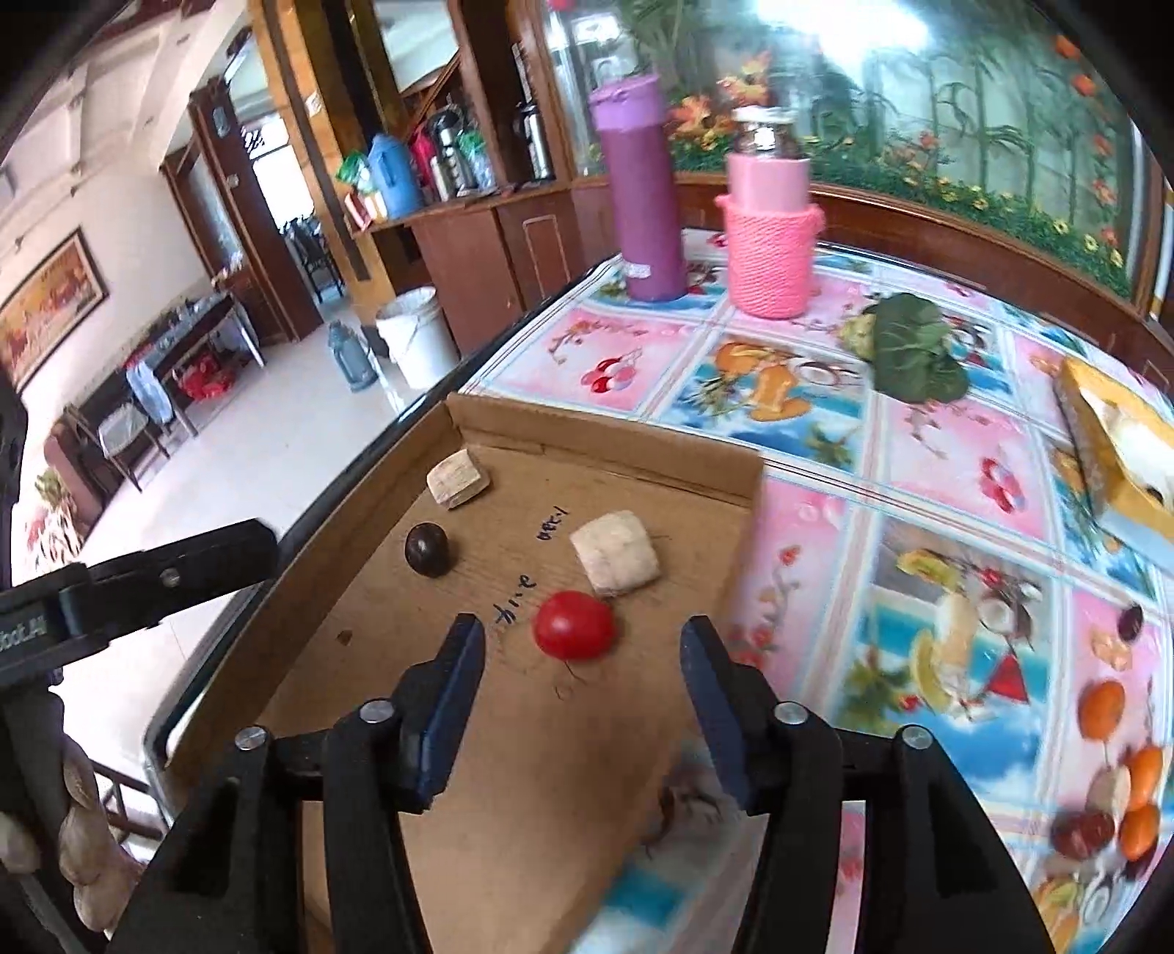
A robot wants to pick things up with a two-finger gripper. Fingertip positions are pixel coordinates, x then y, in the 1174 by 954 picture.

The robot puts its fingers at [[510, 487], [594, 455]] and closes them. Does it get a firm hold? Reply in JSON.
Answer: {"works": false, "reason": "misses"}

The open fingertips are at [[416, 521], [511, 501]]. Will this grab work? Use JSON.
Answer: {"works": false, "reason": "slips"}

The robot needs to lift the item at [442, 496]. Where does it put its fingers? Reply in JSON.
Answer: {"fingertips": [[418, 514], [510, 467]]}

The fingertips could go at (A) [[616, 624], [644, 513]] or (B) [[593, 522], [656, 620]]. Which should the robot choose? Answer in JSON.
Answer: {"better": "B", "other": "blocked"}

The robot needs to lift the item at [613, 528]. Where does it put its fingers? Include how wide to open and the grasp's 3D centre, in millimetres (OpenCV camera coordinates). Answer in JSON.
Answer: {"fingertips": [[555, 550], [693, 573]], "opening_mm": 67, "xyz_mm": [19, 26, 208]}

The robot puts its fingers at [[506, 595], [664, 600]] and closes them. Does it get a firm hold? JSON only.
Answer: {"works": false, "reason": "slips"}

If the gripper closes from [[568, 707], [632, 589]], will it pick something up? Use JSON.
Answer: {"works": false, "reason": "blocked"}

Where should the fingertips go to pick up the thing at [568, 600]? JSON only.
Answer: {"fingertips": [[506, 616], [660, 656]]}

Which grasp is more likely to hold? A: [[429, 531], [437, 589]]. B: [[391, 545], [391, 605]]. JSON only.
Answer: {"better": "A", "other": "misses"}

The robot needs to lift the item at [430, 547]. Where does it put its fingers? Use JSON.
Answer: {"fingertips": [[377, 572], [492, 536]]}

